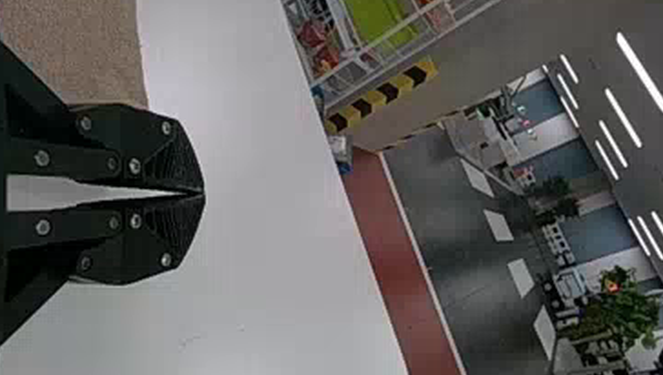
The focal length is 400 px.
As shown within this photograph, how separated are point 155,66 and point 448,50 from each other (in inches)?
83.08

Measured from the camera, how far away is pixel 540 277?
26.408 feet

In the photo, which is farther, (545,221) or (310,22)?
(545,221)

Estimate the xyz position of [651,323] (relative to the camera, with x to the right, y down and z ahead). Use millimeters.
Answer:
(5839, 2480, 7044)

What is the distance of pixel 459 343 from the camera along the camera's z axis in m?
3.091

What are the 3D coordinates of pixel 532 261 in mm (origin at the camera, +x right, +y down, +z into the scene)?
(4205, 1542, 8145)

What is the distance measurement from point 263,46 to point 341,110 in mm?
1968

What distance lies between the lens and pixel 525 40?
229.3 cm

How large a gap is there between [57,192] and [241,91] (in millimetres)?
264

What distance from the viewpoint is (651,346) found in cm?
680.6

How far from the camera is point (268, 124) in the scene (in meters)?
0.505

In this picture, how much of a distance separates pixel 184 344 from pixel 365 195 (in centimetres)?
263.7

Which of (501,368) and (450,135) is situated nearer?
(501,368)

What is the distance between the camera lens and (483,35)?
6.986 feet

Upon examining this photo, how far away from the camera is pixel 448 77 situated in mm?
2432

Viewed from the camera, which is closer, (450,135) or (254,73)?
(254,73)

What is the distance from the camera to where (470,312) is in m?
3.626

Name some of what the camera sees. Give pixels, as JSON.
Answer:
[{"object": "towel", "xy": [73, 37]}]
